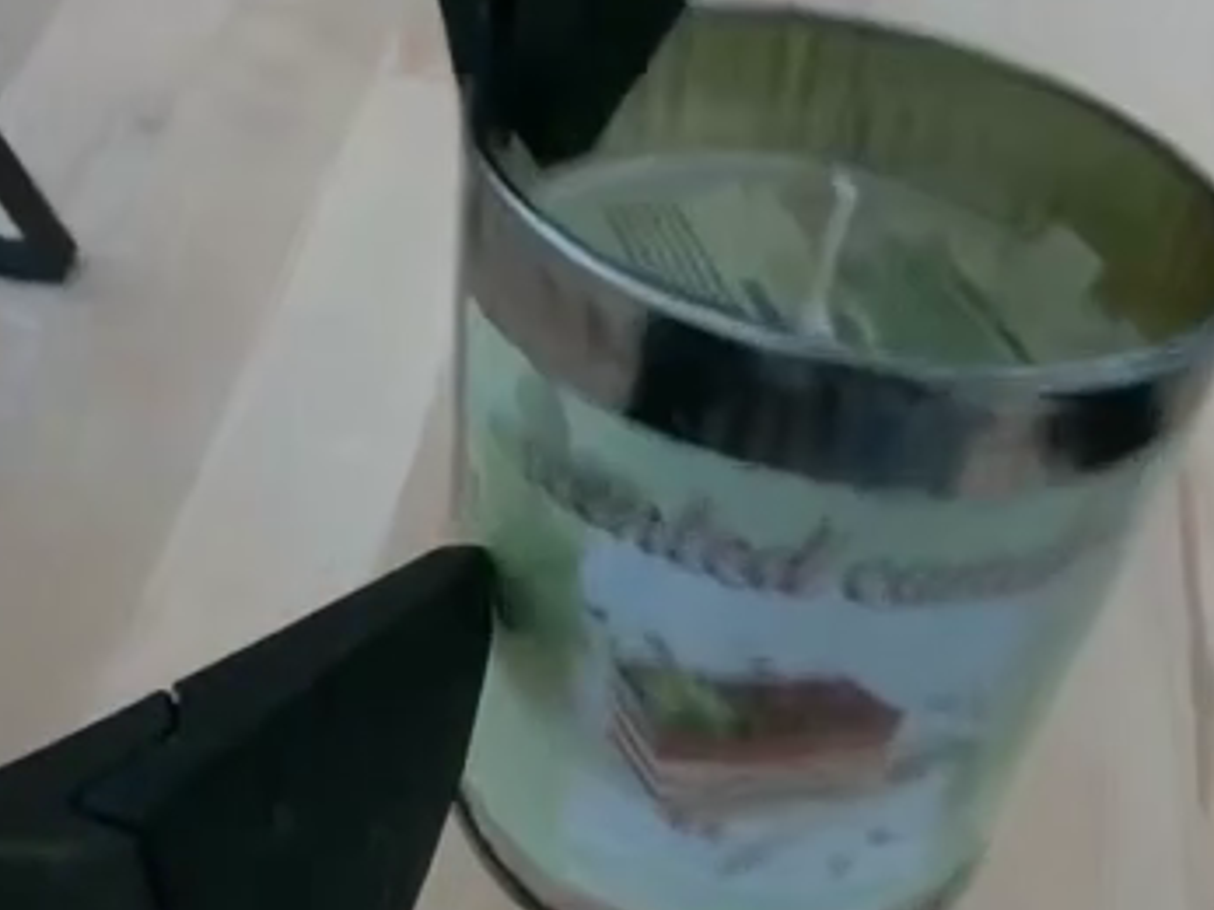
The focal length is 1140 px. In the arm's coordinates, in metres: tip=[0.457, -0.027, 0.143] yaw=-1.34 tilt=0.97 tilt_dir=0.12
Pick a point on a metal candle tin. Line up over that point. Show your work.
Metal candle tin: at (802, 519)
Where the gripper would land: (872, 578)
Gap right in the picture ≈ -0.011 m
Gap up in the picture ≈ -0.006 m, ignoring height (the point only appears above the landing spot because of the viewpoint)
Picture right, in the arm's axes = (cos(yaw), sin(yaw)) = (cos(-1.34), sin(-1.34)) = (0.229, -0.973)
Picture up, in the arm's axes = (-sin(yaw), cos(yaw)) = (0.973, 0.229)
Move = gap right × picture right + gap up × picture up = -0.011 × (0.229, -0.973) + (-0.006) × (0.973, 0.229) = (-0.008, 0.009) m
New position = tip + move = (0.457, -0.027) + (-0.008, 0.009) = (0.449, -0.018) m
Distance to move = √((-0.008)² + 0.009²) = 0.012 m
Already lined up (within 0.02 m)? 0.012 < 0.02, so yes
